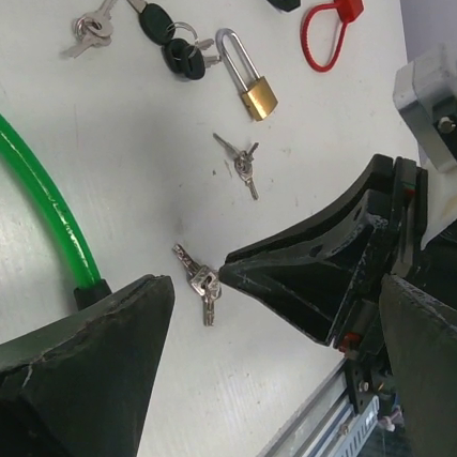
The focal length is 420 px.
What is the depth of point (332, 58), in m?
0.470
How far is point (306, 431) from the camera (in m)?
0.407
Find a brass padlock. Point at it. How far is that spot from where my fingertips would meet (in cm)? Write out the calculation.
Where the fingertips would meet: at (272, 283), depth ≈ 14.9 cm
Brass padlock: at (258, 98), depth ≈ 34.1 cm
Forward = object depth - fingertip depth = 34.1 - 14.9 = 19.2 cm
Right of the fingertips ≈ -1.1 cm
Down from the fingertips ≈ -12.6 cm
Total distance = √(forward² + right² + down²) = √(19.2² + (-1.1)² + (-12.6)²) = 23.0 cm
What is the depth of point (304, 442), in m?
0.404
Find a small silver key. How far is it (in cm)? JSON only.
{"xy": [203, 280], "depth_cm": 29.7}
